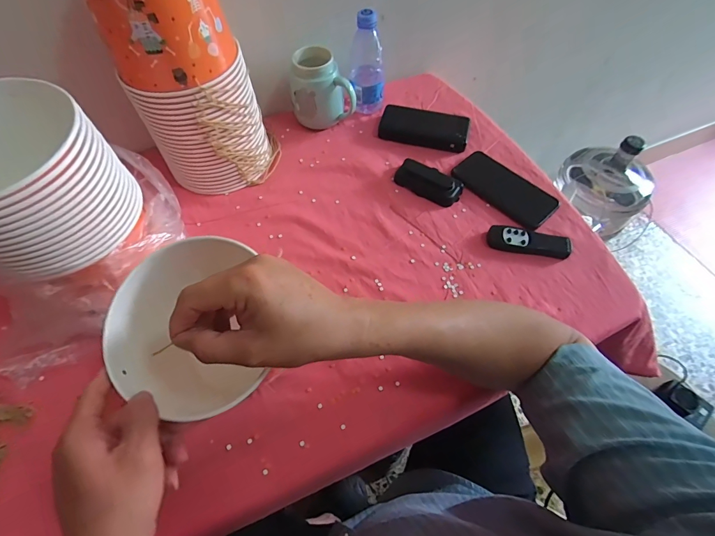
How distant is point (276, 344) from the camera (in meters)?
0.264

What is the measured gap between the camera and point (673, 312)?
1373 millimetres

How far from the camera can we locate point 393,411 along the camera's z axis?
43.6 centimetres

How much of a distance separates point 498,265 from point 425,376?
198 millimetres

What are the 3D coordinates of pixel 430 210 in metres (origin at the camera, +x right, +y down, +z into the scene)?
(0.115, -0.090, 0.580)

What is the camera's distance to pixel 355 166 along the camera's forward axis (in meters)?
0.627

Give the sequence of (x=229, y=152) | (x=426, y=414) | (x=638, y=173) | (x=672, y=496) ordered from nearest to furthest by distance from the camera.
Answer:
(x=672, y=496), (x=426, y=414), (x=229, y=152), (x=638, y=173)

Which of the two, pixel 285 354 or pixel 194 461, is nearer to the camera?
pixel 285 354

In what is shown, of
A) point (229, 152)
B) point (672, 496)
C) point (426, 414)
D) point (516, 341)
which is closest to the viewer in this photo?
point (672, 496)

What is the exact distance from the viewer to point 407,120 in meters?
0.640

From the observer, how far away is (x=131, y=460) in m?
0.270

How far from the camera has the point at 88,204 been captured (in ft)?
1.256

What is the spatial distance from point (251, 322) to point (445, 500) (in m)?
0.371

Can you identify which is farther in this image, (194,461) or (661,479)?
(194,461)

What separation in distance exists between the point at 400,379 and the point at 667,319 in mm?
1434

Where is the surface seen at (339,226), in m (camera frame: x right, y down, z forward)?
(-0.027, -0.064, 0.564)

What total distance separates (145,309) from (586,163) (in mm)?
1397

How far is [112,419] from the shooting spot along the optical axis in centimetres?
30.0

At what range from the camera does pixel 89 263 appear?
38.1 centimetres

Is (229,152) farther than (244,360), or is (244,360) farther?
(229,152)

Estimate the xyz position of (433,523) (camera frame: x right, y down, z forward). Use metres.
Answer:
(0.075, 0.254, 0.367)

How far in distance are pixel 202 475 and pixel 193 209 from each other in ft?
1.251

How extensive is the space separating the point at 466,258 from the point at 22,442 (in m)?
0.584
